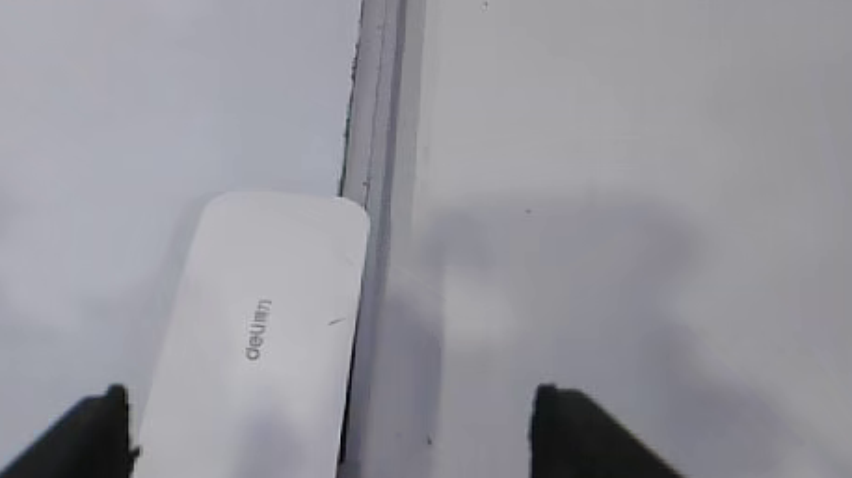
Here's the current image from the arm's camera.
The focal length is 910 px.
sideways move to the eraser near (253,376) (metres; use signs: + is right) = -0.021
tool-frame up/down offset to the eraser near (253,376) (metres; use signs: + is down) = 0.079
